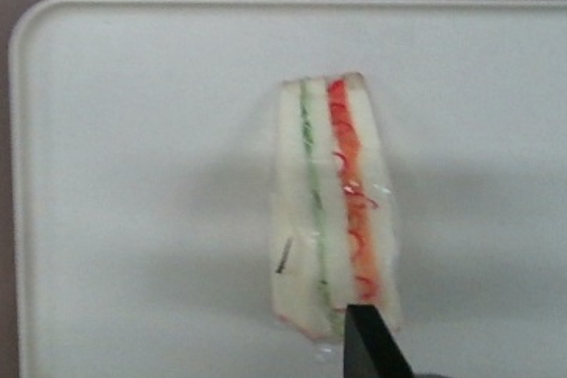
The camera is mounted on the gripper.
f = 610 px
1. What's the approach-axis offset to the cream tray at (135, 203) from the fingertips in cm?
Approximately 20.0 cm.
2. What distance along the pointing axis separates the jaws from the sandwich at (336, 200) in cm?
Approximately 15.3 cm.
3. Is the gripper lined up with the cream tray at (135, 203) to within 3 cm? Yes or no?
No.
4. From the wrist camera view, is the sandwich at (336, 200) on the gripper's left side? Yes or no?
No.
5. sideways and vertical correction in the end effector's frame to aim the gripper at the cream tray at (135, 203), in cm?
3.6 cm to the left / 3.3 cm down.
